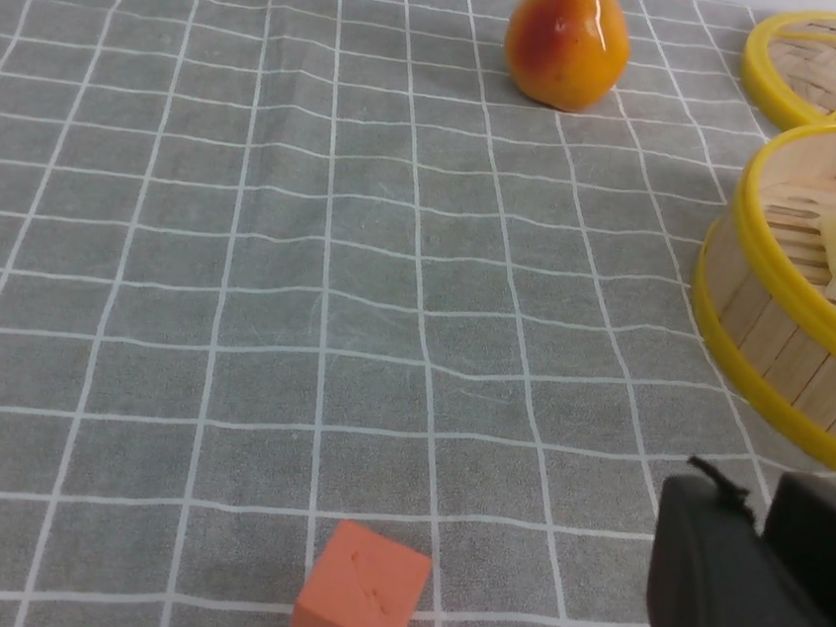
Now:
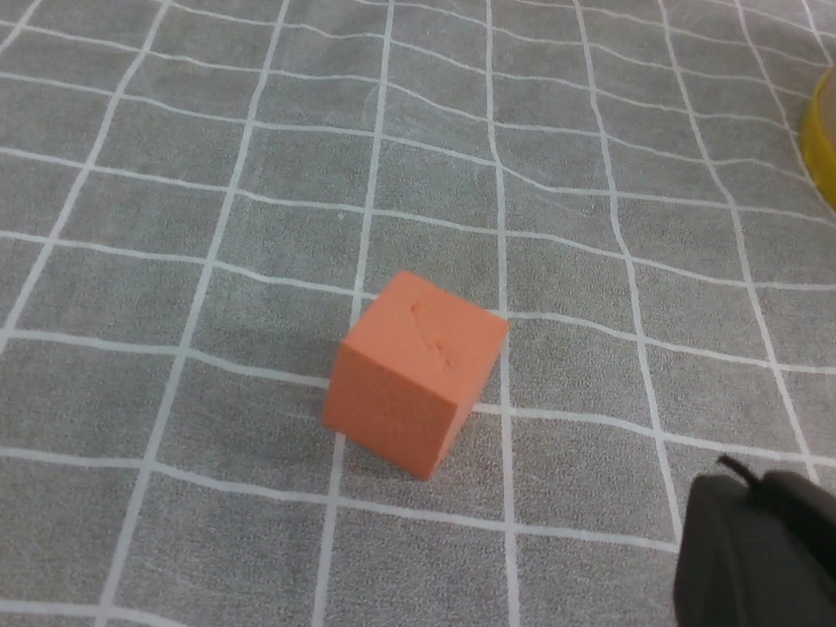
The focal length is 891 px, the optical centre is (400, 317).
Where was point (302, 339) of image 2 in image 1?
[267, 567]
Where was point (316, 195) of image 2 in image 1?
[273, 416]
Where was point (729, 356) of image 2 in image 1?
[624, 534]
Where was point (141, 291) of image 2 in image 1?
[132, 539]
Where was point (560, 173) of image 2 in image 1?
[481, 361]
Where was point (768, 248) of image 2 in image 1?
[659, 416]
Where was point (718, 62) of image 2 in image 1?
[621, 217]
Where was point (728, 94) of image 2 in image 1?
[629, 251]
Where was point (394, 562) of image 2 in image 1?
out of view
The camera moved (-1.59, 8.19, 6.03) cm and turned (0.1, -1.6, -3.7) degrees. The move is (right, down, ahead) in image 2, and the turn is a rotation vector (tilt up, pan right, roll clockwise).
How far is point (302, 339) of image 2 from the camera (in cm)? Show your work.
Match in image 1: (267, 567)
Lens distortion: small
Without the rotation = (267, 567) rotated by (-0.1, 1.6, 3.7) degrees = (276, 559)
Shift in y = 559 - 339 = 220 px
Pixels from centre = 559 - 317 = 242 px
Depth = (focal length × move down - pixels from centre × move ahead) / shift = (891 × 8.19 - 242 × 6.03) / 220 = (7297.29 - 1459.26) / 220 = 5838.03 / 220 = 26.5 cm
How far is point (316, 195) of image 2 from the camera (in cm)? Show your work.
Match in image 1: (273, 416)
Lens distortion: small
Without the rotation = (273, 416) rotated by (-0.1, 1.6, 3.7) degrees = (292, 410)
Shift in y = 410 - 195 = 215 px
Pixels from centre = 410 - 317 = 93 px
Depth = (focal length × move down - pixels from centre × move ahead) / shift = (891 × 8.19 - 93 × 6.03) / 215 = (7297.29 - 560.79) / 215 = 6736.5 / 215 = 31.3 cm
